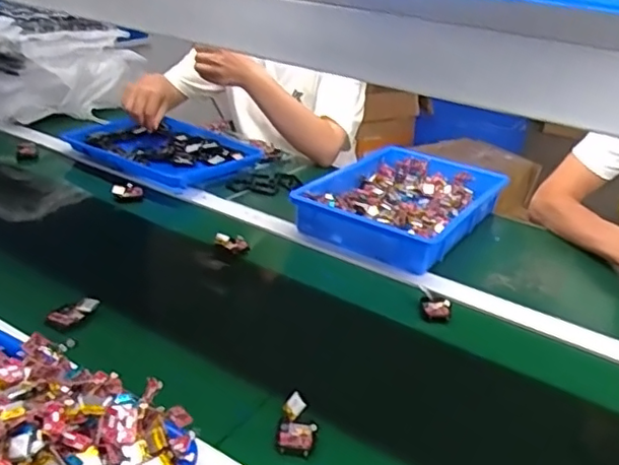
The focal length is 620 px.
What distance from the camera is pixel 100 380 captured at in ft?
1.854

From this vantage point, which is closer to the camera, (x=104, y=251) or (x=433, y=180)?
(x=433, y=180)

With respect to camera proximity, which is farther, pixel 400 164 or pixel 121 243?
pixel 121 243

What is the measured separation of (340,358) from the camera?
125.1 centimetres

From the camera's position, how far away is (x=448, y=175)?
113.1 cm

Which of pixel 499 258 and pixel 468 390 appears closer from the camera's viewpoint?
pixel 499 258

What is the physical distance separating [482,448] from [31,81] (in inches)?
43.60

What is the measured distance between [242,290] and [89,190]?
40.4 centimetres

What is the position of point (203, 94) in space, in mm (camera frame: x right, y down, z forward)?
(-252, -326, 1482)

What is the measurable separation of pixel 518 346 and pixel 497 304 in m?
0.070

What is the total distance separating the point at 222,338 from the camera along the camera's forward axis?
1455mm

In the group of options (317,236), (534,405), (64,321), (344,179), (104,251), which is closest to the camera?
(64,321)

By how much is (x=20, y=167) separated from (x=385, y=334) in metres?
0.778

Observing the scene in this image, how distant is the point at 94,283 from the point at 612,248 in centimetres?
124.4

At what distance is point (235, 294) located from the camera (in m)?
1.449

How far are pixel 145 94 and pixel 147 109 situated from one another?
0.026m

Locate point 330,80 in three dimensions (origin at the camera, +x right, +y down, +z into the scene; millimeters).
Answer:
(41, -298, 1228)

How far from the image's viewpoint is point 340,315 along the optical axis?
4.072 ft

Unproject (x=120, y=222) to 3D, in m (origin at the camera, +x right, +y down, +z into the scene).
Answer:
(-0.478, -0.024, 1.577)

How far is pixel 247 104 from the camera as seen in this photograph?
134.1 centimetres

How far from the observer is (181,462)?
50.4 centimetres

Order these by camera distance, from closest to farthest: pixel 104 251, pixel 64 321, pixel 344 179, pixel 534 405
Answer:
pixel 64 321, pixel 344 179, pixel 534 405, pixel 104 251

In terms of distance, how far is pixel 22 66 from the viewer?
1.161 m
